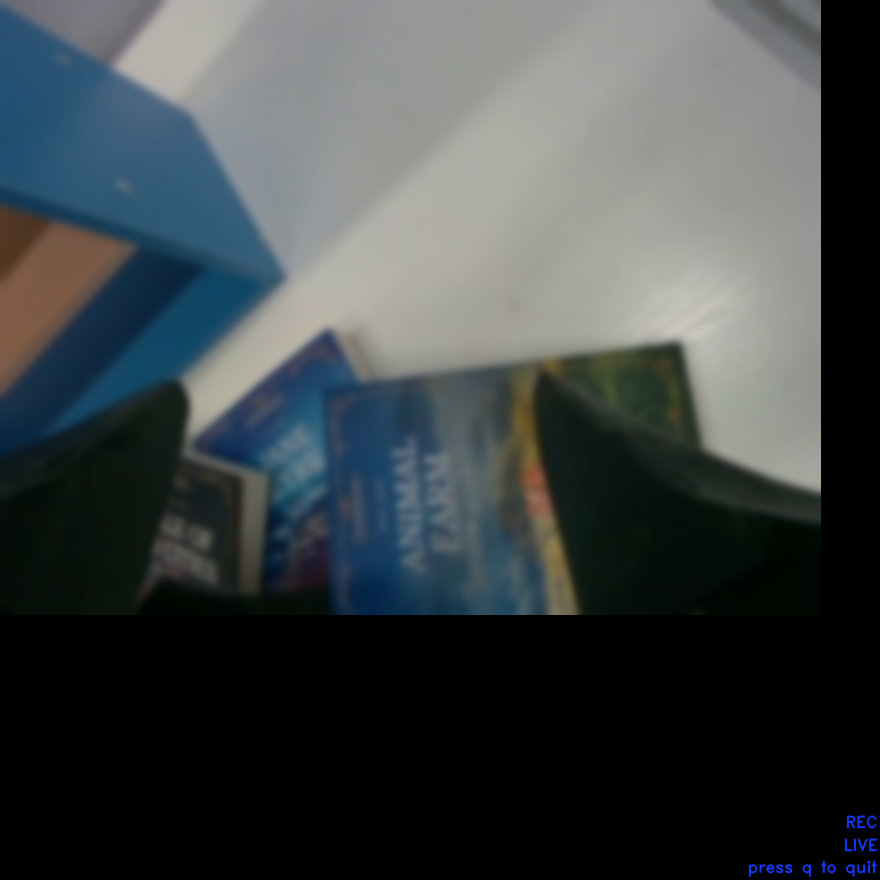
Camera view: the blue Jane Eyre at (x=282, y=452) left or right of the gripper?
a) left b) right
a

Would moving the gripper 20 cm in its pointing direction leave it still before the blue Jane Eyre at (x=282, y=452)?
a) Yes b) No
b

